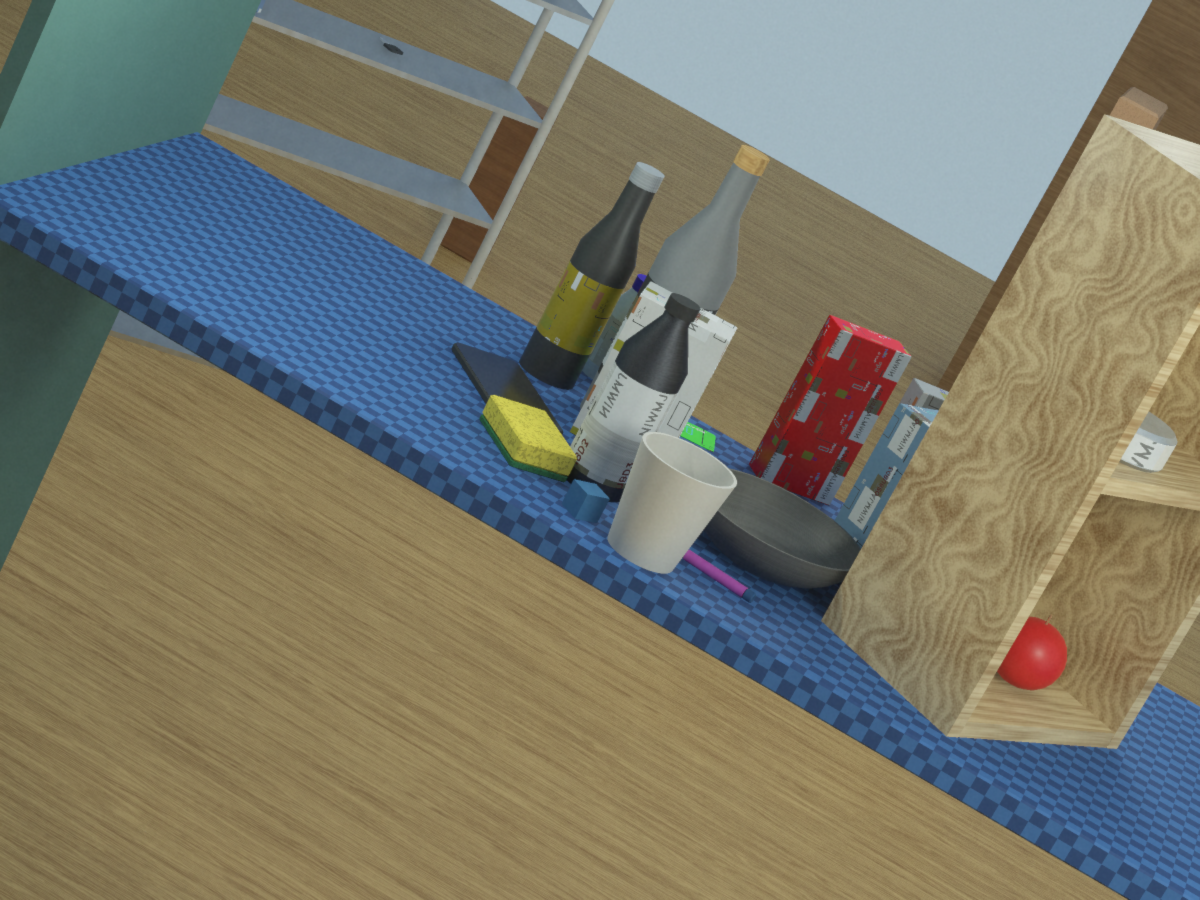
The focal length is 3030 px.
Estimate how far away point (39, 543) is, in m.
3.588
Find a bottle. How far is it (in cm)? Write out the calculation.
Position in the image: (590, 286)
Edges: (542, 381), (651, 166)
Apparent size = sqrt((651 - 542)^2 + (381 - 166)^2) = 241 px
Physical size: about 23.7 cm
Depth = focal length * physical size / apparent size = 3030 * 23.7 / 241 = 298.0 cm
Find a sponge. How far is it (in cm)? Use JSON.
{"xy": [528, 438], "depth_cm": 271.1}
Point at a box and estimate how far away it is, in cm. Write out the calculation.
Position in the image: (829, 410)
Edges: (789, 388), (869, 431)
Apparent size = sqrt((869 - 789)^2 + (431 - 388)^2) = 91 px
Physical size: about 9.2 cm
Depth = focal length * physical size / apparent size = 3030 * 9.2 / 91 = 306.3 cm
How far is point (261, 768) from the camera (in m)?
3.342
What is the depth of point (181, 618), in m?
3.586
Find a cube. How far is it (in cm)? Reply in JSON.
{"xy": [585, 501], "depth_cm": 266.1}
